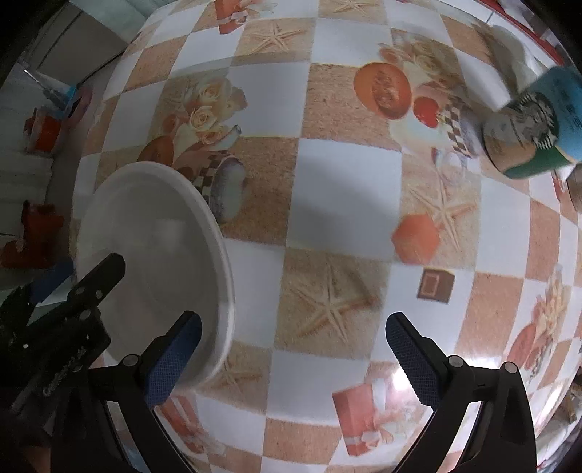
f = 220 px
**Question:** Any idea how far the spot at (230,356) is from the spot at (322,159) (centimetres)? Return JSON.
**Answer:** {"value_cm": 16.5}

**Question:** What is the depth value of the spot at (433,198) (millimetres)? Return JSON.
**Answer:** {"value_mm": 135}

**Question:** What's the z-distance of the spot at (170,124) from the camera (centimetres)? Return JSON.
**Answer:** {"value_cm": 16.0}

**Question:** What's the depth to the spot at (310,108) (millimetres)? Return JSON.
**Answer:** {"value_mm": 145}

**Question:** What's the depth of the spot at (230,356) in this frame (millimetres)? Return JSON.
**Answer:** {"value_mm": 160}

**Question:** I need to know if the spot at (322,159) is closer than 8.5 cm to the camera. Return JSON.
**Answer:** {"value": false}

